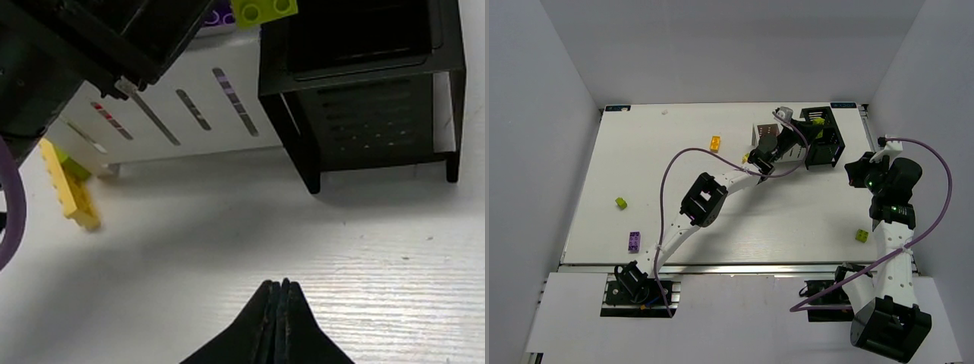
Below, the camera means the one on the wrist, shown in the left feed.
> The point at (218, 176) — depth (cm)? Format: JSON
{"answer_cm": 42.6}
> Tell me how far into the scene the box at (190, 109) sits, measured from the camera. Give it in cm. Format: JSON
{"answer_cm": 36.3}
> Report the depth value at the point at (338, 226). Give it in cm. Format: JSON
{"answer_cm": 37.3}
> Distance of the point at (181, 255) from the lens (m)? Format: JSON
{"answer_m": 0.406}
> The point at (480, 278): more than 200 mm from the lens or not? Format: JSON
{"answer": true}
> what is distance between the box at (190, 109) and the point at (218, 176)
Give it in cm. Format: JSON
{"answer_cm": 7.8}
